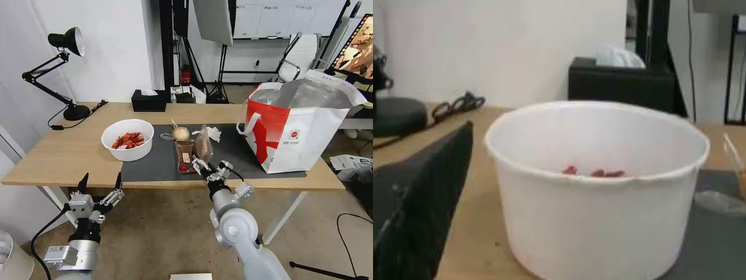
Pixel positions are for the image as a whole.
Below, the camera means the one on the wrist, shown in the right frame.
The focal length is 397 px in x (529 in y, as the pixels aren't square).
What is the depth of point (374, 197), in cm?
8.9
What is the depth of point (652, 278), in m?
0.38
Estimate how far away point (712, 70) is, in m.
2.98
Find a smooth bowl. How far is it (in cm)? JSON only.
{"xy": [596, 197], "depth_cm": 32.2}
